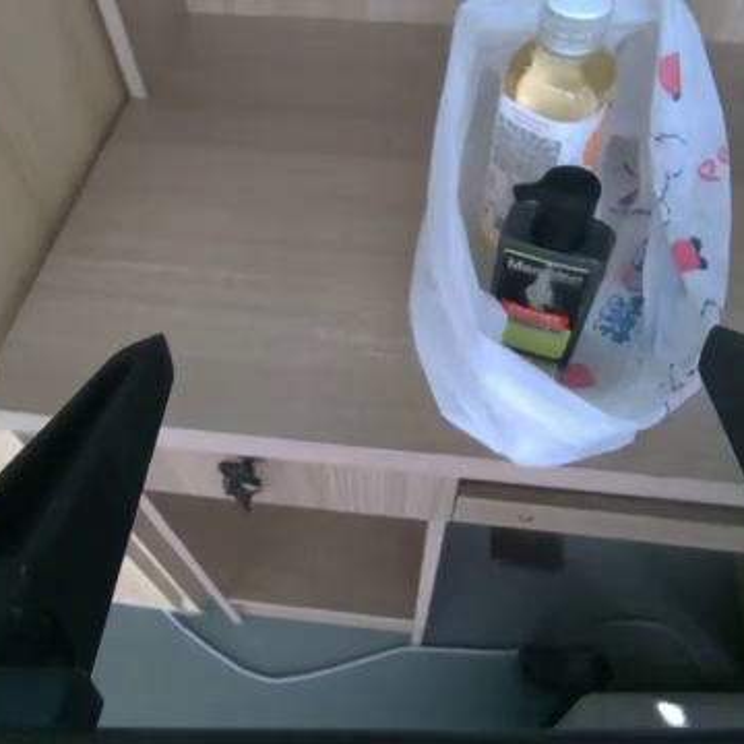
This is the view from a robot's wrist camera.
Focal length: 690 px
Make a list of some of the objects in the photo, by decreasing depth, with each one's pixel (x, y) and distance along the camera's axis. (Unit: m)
1. white plastic bag: [664, 170], 0.469 m
2. clear bottle of yellow liquid: [559, 87], 0.403 m
3. black bottle: [548, 271], 0.398 m

